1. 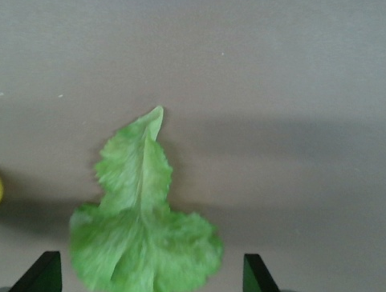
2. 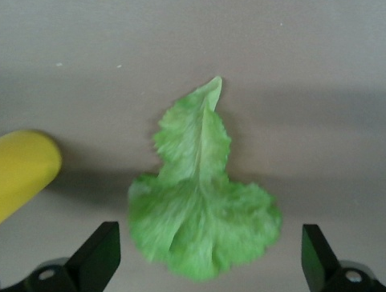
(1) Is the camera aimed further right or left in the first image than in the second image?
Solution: Right.
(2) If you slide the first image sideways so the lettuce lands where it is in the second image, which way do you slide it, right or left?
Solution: Right.
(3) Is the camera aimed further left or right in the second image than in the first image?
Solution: Left.
